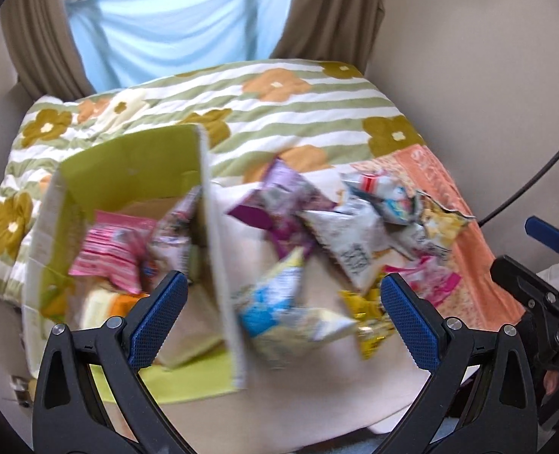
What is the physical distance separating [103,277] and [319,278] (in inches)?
11.85

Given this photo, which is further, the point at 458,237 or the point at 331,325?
the point at 458,237

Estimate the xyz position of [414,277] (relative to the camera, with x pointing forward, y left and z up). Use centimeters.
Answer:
(27.2, -18.1, -7.1)

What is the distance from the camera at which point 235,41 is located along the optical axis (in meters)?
1.030

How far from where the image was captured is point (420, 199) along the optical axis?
12.74 inches

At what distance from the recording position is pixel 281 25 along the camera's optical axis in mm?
954

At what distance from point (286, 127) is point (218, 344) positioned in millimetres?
653

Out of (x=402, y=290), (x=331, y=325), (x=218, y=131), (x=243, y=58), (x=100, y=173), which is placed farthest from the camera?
(x=243, y=58)

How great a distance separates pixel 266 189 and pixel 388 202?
0.566 feet

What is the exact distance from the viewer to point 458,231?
0.279 m

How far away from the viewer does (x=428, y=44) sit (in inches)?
25.48

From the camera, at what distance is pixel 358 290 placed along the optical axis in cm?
27.3

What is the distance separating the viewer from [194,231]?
0.247m

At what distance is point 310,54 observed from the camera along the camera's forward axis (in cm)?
109.6

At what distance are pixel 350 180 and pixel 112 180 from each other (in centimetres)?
36.9

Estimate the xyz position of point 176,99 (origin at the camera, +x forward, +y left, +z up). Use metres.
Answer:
(0.795, 0.433, 0.520)

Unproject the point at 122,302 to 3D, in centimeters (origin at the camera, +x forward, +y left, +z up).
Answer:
(22.7, 19.0, -9.5)

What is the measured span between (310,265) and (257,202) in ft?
0.380

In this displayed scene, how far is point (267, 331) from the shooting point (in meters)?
0.214

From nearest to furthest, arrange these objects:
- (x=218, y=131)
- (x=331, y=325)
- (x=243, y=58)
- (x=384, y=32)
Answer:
(x=331, y=325) < (x=218, y=131) < (x=384, y=32) < (x=243, y=58)

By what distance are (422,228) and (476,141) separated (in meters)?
0.700

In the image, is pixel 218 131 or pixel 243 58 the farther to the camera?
pixel 243 58
